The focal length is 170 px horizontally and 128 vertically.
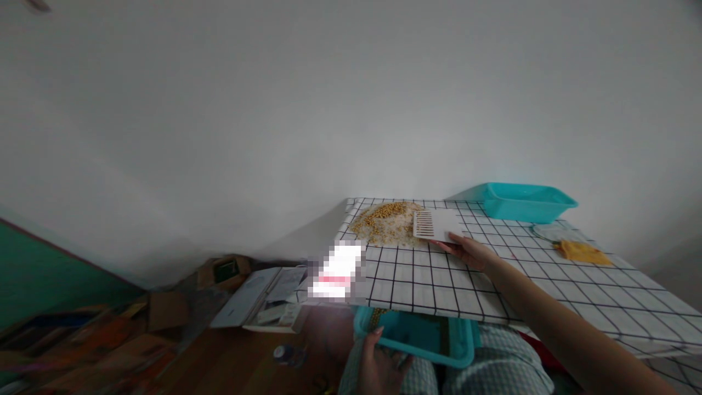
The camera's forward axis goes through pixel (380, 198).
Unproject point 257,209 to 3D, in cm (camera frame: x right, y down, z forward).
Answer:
(-60.7, 7.1, 85.6)

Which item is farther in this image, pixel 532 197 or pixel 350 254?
pixel 532 197

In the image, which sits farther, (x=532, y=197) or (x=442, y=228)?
(x=532, y=197)

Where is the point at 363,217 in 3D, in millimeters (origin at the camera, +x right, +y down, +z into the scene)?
(-49, 76, 531)

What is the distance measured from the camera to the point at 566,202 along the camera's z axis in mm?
476

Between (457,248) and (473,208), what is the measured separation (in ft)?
0.877

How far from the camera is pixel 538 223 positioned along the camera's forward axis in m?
0.507

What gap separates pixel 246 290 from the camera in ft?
3.185

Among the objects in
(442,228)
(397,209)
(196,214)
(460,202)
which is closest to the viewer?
(442,228)

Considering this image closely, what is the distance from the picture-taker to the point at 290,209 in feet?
2.645

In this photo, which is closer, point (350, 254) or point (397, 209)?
point (350, 254)

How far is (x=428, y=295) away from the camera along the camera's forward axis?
315 mm

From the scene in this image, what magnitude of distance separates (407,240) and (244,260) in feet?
4.059

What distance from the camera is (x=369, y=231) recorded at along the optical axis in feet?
1.558

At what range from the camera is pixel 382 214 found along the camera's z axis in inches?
20.81

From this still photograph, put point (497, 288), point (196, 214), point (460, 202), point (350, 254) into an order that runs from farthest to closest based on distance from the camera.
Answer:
point (196, 214)
point (460, 202)
point (350, 254)
point (497, 288)

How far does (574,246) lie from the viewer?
40.3cm

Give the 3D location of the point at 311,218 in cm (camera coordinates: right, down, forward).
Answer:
(-31.7, 12.2, 80.5)

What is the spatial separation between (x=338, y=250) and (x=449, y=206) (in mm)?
417

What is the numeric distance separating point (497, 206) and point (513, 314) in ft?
1.117

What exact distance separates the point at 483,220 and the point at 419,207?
0.194 meters

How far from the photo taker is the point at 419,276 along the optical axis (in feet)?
1.156

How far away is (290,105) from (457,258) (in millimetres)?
847
